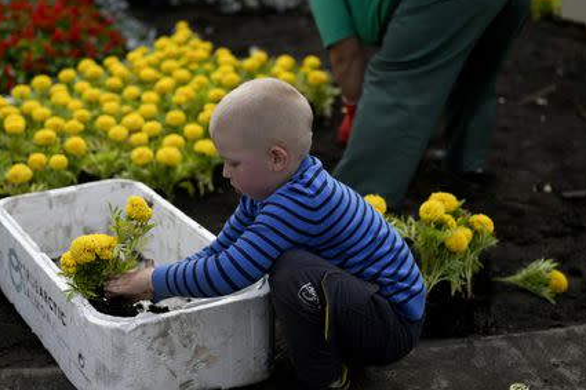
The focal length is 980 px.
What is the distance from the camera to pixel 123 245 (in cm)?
285

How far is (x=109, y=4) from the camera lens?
7304mm

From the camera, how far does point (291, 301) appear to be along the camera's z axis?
97.6 inches

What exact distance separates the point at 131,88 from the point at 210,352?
2.25 m

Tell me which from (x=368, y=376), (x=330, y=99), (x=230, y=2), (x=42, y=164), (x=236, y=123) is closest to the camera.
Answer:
(x=236, y=123)

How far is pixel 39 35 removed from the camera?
19.0ft

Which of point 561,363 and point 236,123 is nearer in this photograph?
point 236,123

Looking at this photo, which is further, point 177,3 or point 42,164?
point 177,3

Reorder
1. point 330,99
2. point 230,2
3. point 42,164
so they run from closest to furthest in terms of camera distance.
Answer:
1. point 42,164
2. point 330,99
3. point 230,2

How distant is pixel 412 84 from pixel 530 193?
0.98 metres

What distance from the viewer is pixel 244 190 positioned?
2.51 meters

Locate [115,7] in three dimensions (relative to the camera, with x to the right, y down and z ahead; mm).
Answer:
(-1343, -1417, 7254)

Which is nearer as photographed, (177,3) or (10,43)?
(10,43)

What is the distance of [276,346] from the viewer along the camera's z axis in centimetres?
299

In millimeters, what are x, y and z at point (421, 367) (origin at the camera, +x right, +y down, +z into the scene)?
(369, 498, 2880)

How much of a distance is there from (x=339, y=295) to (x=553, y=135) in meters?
3.02

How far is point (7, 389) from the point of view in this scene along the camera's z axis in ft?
8.79

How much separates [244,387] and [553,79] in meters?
3.86

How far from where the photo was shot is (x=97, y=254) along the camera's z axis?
2551 millimetres

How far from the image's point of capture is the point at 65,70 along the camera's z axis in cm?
504

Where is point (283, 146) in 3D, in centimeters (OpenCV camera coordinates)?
(-2, -12, 243)

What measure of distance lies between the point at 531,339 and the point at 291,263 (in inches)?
36.7

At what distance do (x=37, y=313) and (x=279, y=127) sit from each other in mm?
1075
